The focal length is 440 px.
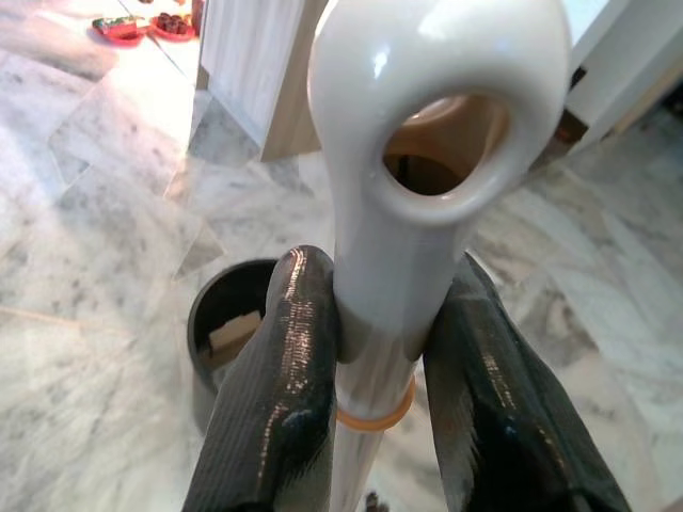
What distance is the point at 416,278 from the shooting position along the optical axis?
0.067 m

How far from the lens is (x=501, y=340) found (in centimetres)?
6.7

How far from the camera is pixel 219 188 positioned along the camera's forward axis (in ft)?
3.867

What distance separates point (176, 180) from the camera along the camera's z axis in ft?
3.726

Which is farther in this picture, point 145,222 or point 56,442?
point 145,222

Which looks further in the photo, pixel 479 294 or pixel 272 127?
pixel 272 127

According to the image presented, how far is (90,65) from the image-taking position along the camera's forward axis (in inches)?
51.32

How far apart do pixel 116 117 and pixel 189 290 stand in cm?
61.6

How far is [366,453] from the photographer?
135 millimetres

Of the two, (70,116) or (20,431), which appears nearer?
(20,431)

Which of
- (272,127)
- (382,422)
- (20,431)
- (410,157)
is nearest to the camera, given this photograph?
(410,157)

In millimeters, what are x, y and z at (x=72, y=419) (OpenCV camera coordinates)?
(-478, 281, 731)

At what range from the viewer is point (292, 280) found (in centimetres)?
8.3

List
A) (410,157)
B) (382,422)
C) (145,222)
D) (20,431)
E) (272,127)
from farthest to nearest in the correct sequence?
(272,127)
(145,222)
(20,431)
(382,422)
(410,157)

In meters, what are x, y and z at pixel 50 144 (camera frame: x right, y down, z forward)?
(-0.746, -0.281, 1.058)

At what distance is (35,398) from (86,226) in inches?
15.15

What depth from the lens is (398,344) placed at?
0.080m

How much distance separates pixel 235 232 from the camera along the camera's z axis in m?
1.101

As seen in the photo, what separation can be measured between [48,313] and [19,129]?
539mm

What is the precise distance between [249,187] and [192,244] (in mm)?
278

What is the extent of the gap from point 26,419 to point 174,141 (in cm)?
79.9

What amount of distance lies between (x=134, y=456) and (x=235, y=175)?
76.6 centimetres

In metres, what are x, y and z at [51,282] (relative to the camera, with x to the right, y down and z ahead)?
(-0.599, 0.051, 0.854)
